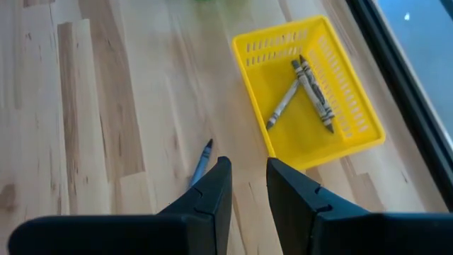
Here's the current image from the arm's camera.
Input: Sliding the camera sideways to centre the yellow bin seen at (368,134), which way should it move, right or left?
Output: right
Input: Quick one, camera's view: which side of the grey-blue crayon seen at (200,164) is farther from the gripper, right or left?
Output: left
